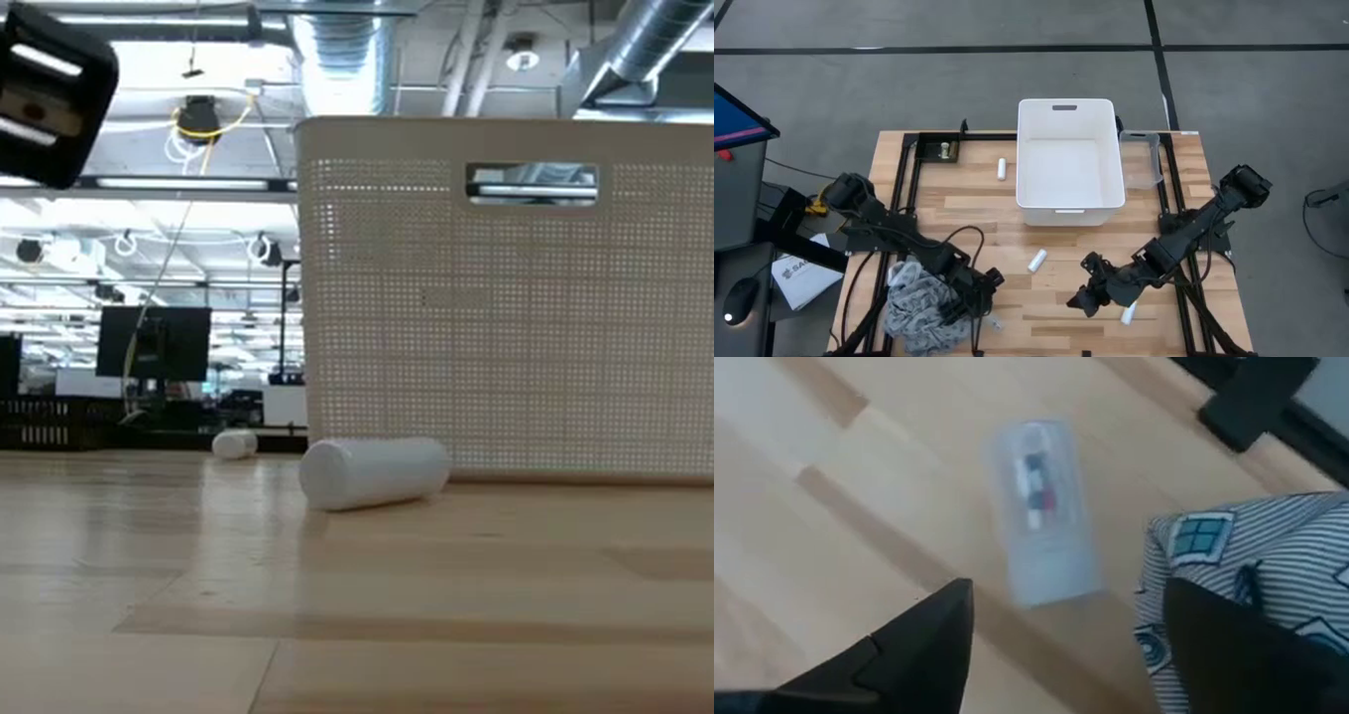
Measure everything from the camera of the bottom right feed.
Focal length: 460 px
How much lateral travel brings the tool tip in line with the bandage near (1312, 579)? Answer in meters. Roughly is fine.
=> 0.05 m to the right.
